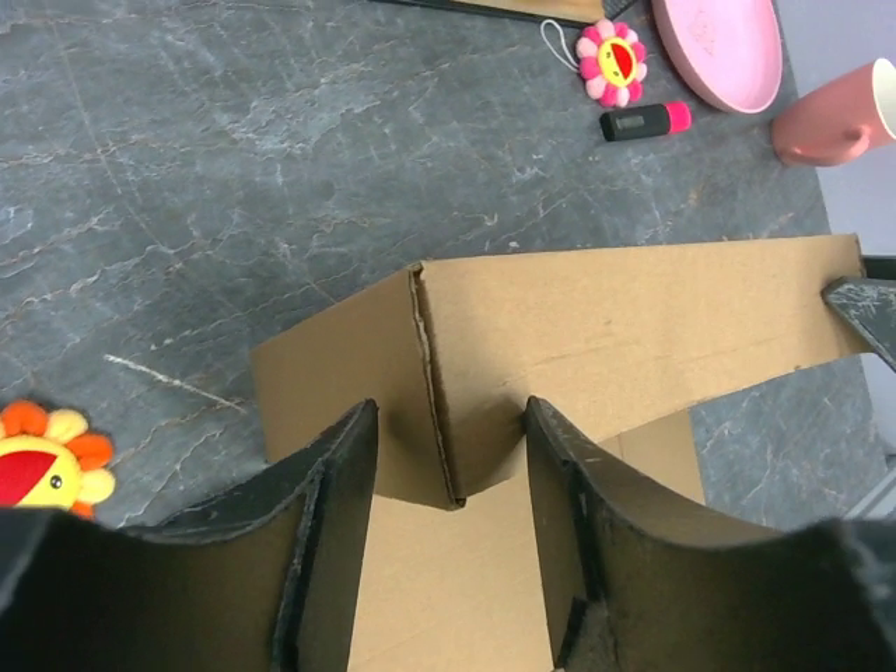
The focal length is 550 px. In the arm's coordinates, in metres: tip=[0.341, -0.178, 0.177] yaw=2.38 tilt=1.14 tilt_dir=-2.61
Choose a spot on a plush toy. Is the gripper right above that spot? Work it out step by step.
Plush toy: at (53, 461)
Spot straight below the gripper: (449, 406)
Offset right in the image ~ -0.099 m
Offset up in the image ~ -0.018 m
Image right, in the arm's axes = (cos(yaw), sin(yaw)) = (cos(2.38), sin(2.38)) = (-0.724, 0.690)
Image up, in the arm's axes = (-sin(yaw), cos(yaw)) = (-0.690, -0.724)
Move = offset right * image right + offset up * image up = -0.099 * (-0.724, 0.690) + (-0.018) * (-0.690, -0.724) = (0.084, -0.055) m
Target = tip + move = (0.341, -0.178) + (0.084, -0.055) = (0.425, -0.233) m
Length of the move = sqrt(0.084**2 + (-0.055)**2) = 0.100 m
Lined up (within 0.02 m)? 0.100 >= 0.02, so no
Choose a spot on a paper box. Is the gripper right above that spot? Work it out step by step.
Paper box: at (626, 335)
Spot straight below the gripper: (449, 406)
Offset right in the image ~ 0.056 m
Offset up in the image ~ 0.023 m
Image right, in the arm's axes = (cos(yaw), sin(yaw)) = (cos(2.38), sin(2.38)) = (-0.724, 0.690)
Image up, in the arm's axes = (-sin(yaw), cos(yaw)) = (-0.690, -0.724)
Move = offset right * image right + offset up * image up = 0.056 * (-0.724, 0.690) + 0.023 * (-0.690, -0.724) = (-0.056, 0.022) m
Target = tip + move = (0.341, -0.178) + (-0.056, 0.022) = (0.285, -0.156) m
Length of the move = sqrt((-0.056)**2 + 0.022**2) = 0.060 m
Lined up (within 0.02 m)? 0.060 >= 0.02, so no
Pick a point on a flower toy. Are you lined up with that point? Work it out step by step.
Flower toy: at (611, 52)
Spot straight below the gripper: (449, 406)
Offset right in the image ~ 0.236 m
Offset up in the image ~ 0.298 m
Image right, in the arm's axes = (cos(yaw), sin(yaw)) = (cos(2.38), sin(2.38)) = (-0.724, 0.690)
Image up, in the arm's axes = (-sin(yaw), cos(yaw)) = (-0.690, -0.724)
Move = offset right * image right + offset up * image up = 0.236 * (-0.724, 0.690) + 0.298 * (-0.690, -0.724) = (-0.376, -0.053) m
Target = tip + move = (0.341, -0.178) + (-0.376, -0.053) = (-0.035, -0.231) m
Length of the move = sqrt((-0.376)**2 + (-0.053)**2) = 0.380 m
Lined up (within 0.02 m)? 0.380 >= 0.02, so no
